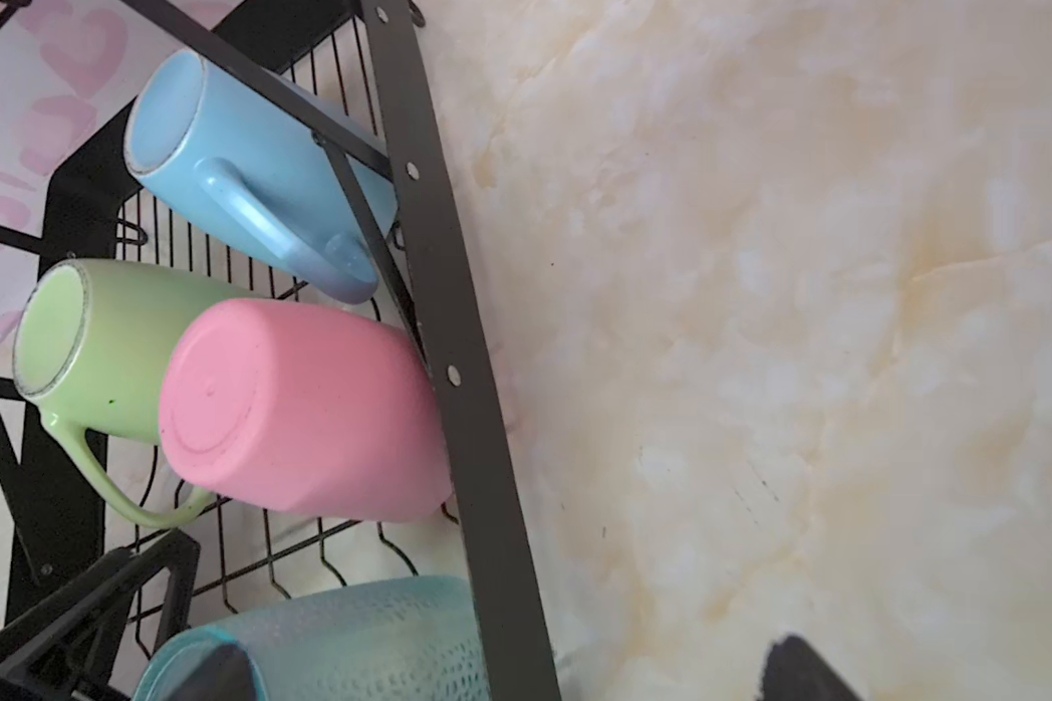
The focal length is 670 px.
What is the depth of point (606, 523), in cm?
27.4
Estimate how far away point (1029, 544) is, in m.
0.205
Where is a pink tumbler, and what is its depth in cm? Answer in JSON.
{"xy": [294, 404], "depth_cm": 21.5}
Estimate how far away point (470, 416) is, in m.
0.263
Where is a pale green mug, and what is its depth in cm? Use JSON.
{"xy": [106, 311], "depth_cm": 28.3}
